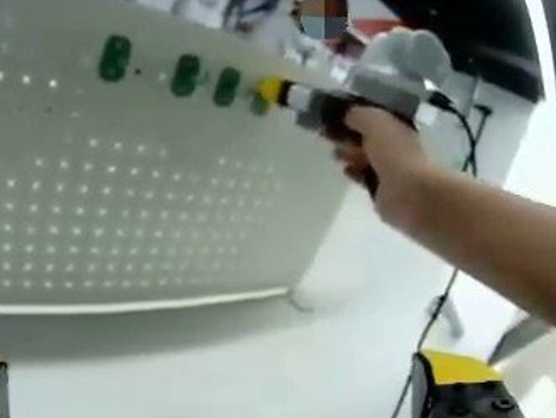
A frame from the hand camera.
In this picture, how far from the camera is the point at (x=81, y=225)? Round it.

35 cm

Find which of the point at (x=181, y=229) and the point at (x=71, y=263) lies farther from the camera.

The point at (x=181, y=229)

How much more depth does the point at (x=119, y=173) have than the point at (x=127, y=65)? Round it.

5 cm

